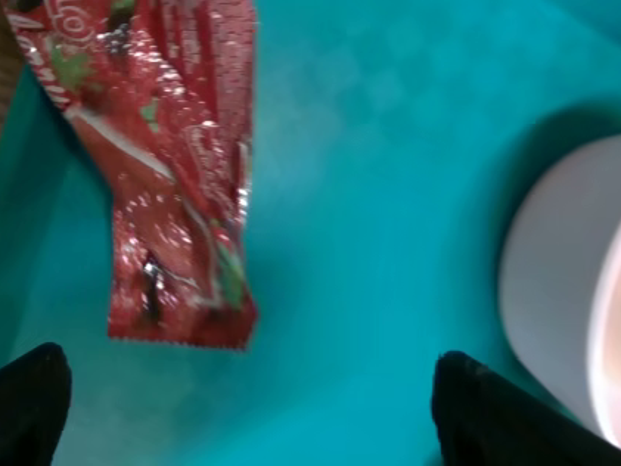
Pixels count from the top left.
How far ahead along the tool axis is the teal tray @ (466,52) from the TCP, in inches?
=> ~3.7 in.
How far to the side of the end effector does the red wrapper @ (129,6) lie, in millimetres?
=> 28 mm left.
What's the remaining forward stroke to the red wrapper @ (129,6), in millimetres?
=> ~47 mm.
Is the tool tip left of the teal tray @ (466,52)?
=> Yes.
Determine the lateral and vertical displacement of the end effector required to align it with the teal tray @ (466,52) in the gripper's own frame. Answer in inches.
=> 2.8 in right, 1.8 in up.
